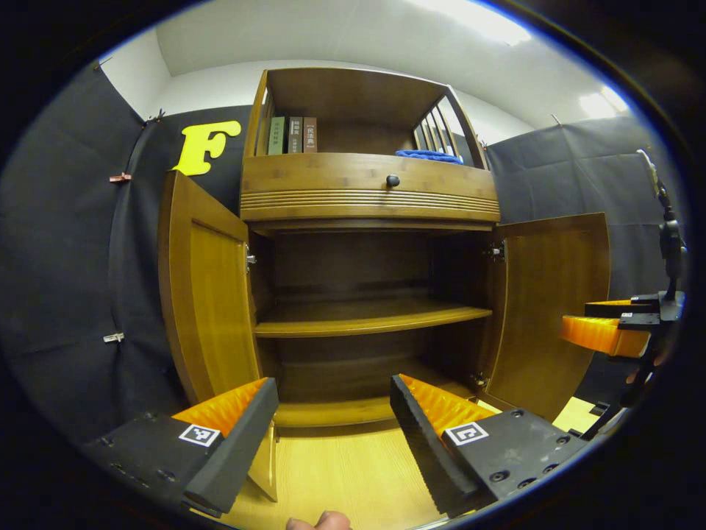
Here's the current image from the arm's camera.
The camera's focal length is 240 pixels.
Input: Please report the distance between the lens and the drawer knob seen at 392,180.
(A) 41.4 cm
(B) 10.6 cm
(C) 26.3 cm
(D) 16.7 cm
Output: A
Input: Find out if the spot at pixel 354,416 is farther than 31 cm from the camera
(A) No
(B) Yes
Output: B
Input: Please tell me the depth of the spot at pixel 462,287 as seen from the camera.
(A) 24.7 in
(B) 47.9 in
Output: A
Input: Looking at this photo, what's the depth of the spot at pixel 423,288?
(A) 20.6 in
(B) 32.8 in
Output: B
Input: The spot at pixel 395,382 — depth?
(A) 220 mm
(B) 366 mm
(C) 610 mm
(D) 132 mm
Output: D
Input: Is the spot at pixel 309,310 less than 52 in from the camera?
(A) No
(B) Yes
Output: B
